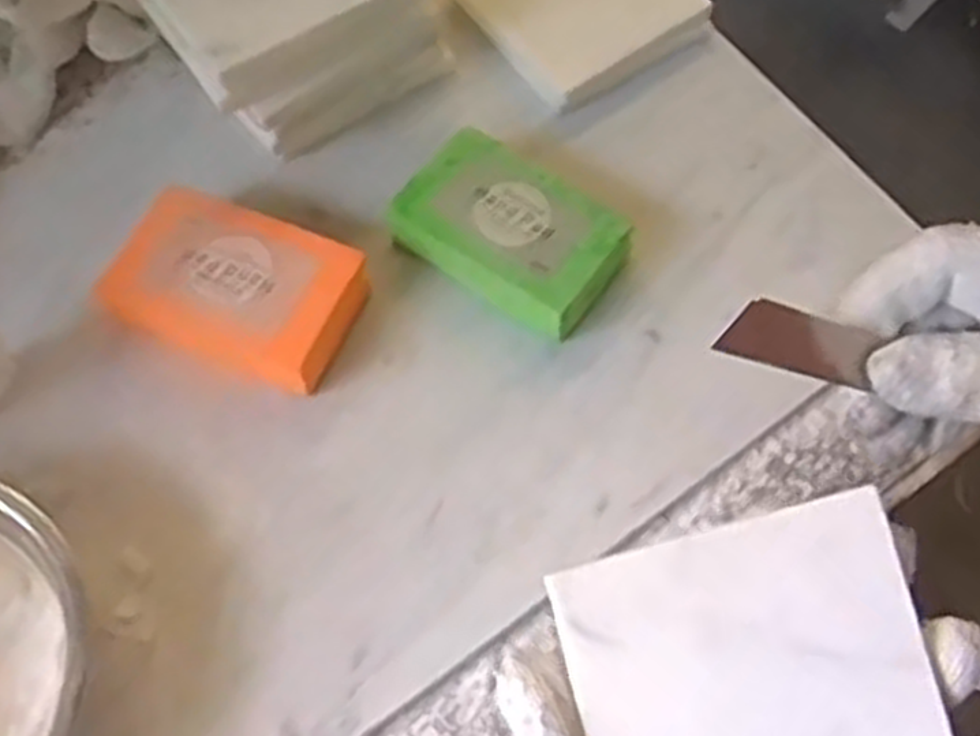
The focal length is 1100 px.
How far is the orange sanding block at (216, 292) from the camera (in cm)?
46.8
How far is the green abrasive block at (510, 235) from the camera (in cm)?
49.5
